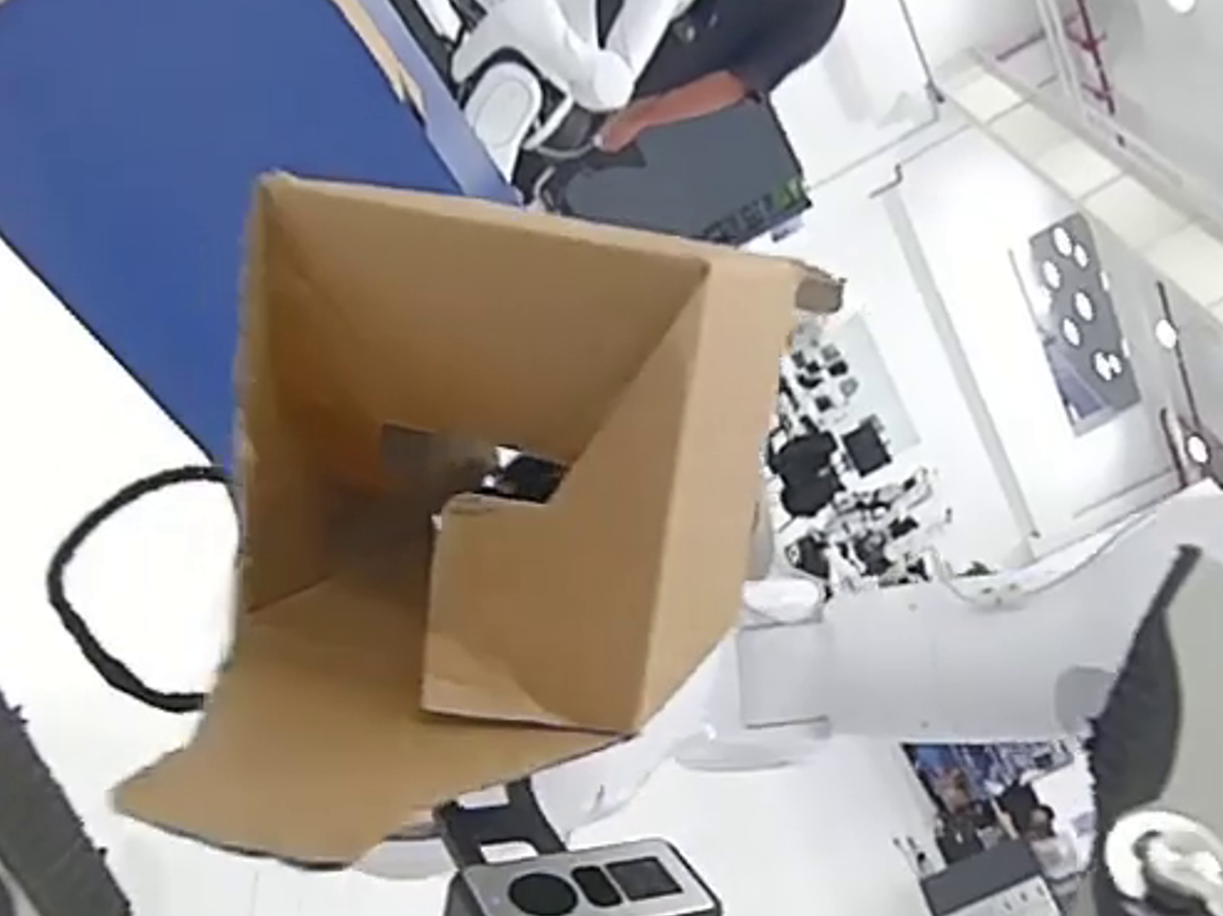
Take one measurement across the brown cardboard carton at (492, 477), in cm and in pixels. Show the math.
Real size ≈ 9.5 cm
Endpoints: (412, 821), (553, 220)
Size in pixels = √((553 − 412)² + (821 − 220)²) = 617 px
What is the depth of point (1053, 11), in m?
6.392
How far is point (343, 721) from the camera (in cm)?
18.9
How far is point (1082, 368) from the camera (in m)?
6.245
